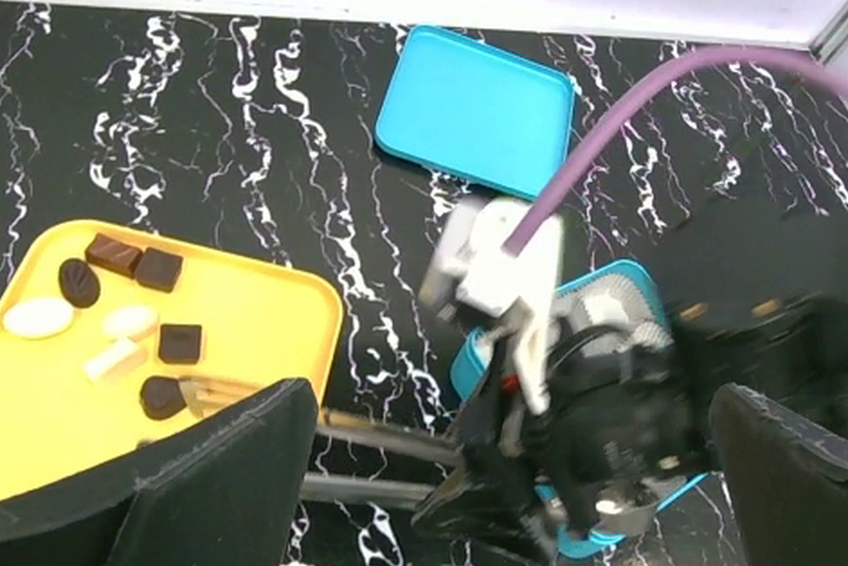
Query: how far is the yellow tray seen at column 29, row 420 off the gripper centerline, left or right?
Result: Roughly 315 mm left.
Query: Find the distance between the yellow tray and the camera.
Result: The depth is 445 mm.
